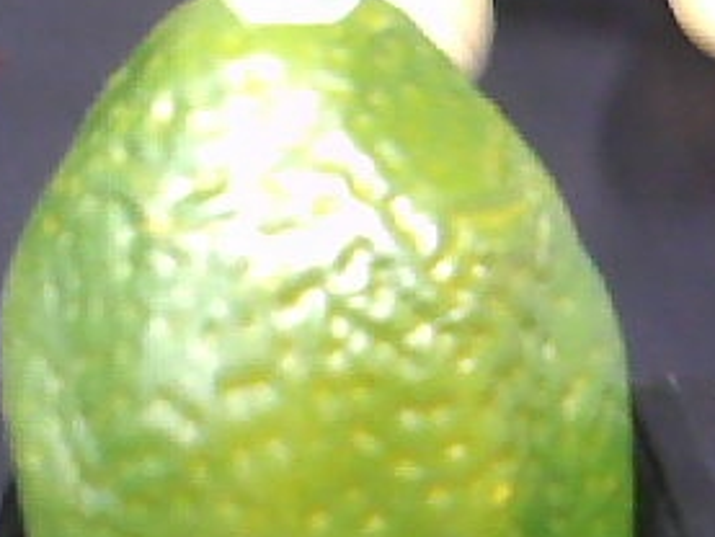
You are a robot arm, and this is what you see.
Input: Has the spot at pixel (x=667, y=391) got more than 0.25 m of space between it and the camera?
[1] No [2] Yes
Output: 1
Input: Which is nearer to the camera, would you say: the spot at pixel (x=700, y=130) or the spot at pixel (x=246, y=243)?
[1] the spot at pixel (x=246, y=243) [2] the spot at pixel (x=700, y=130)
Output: 1
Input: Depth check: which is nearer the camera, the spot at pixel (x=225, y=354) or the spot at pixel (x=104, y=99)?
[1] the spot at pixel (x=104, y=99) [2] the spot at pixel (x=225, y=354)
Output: 2
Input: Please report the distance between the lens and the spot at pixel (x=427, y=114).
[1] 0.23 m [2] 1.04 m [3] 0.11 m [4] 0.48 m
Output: 3
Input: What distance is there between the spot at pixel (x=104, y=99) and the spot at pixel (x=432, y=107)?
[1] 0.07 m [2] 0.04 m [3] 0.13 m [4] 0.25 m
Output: 2
